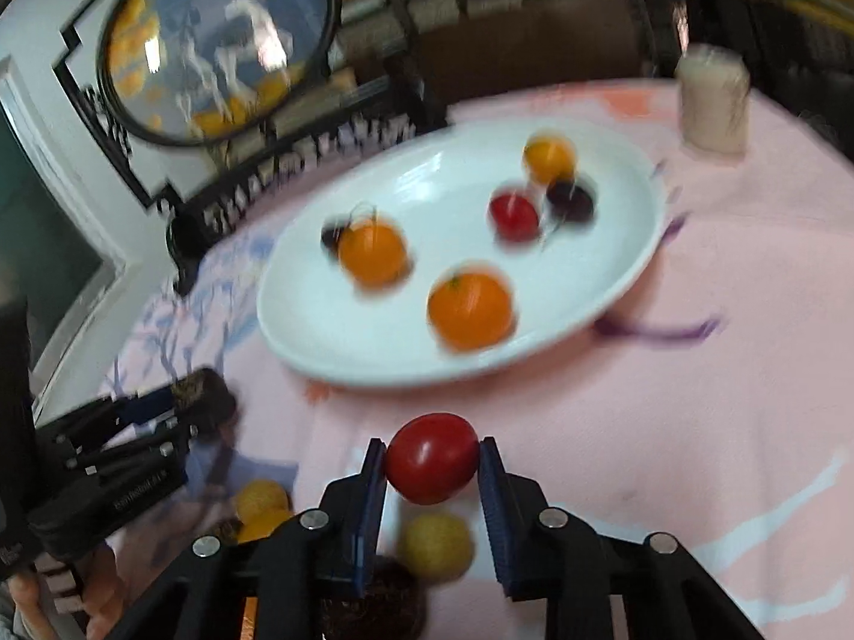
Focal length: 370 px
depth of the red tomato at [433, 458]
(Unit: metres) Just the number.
0.112

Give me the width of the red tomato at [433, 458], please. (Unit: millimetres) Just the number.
32

